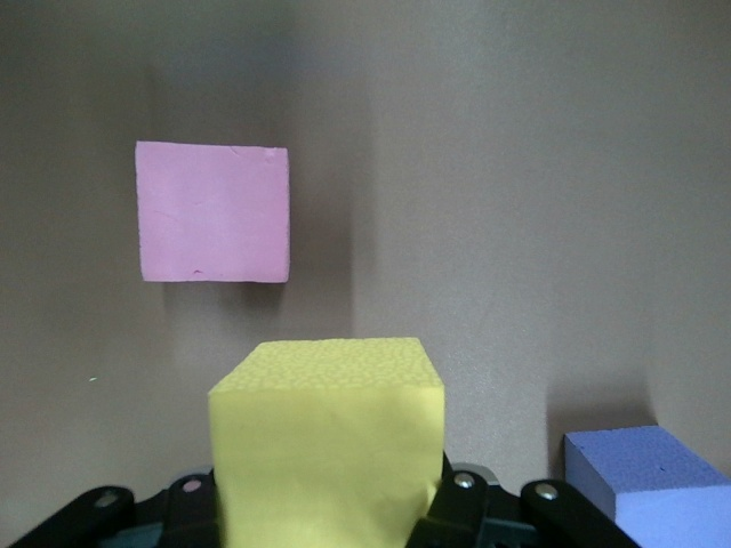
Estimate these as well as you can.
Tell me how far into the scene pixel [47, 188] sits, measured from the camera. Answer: 24.9 centimeters.
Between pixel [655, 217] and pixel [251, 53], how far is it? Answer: 24.7 centimeters.
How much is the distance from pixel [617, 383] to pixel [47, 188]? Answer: 35.6 centimeters.
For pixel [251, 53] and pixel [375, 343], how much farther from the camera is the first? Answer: 8.1 centimeters.
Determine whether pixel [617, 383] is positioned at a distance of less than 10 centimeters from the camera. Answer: No.
